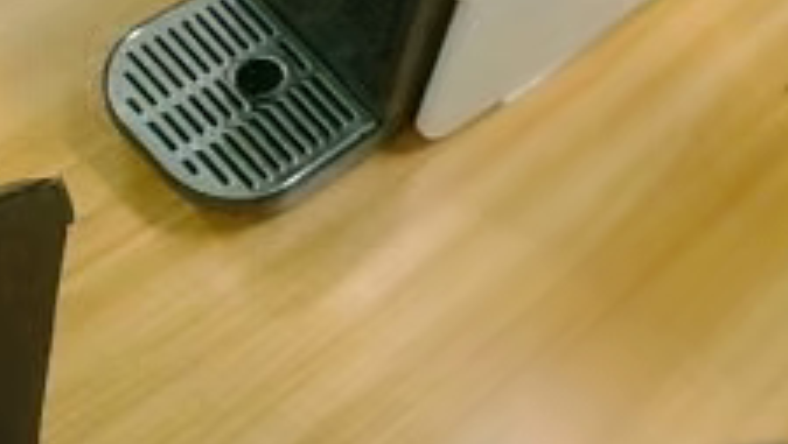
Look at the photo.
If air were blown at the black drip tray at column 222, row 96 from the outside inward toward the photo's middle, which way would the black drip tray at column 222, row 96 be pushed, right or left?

Right.

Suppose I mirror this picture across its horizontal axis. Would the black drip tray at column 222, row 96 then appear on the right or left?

Left.

